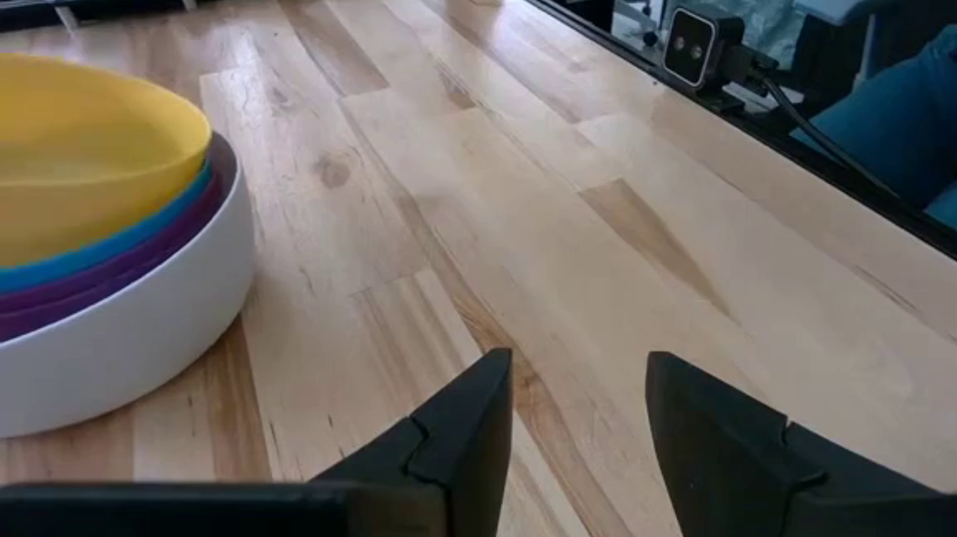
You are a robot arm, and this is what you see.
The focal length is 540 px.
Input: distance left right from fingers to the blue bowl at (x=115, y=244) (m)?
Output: Left by 0.152 meters.
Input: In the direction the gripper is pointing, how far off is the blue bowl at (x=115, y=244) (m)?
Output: 0.076 meters.
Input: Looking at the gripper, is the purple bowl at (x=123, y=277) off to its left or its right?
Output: Left.
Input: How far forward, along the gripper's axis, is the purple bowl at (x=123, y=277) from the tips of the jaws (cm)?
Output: 7.6 centimeters.
